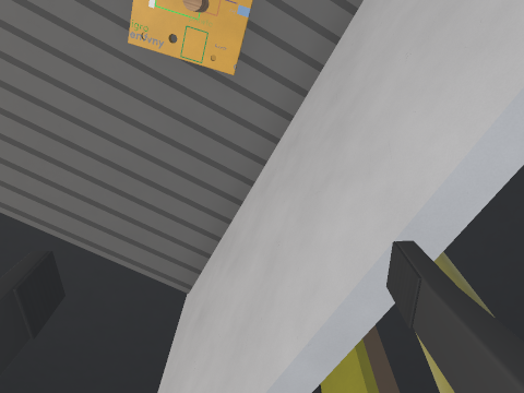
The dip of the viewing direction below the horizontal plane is 65°.
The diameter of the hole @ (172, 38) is 10 mm.
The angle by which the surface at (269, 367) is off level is 90°.
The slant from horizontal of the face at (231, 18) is 0°.
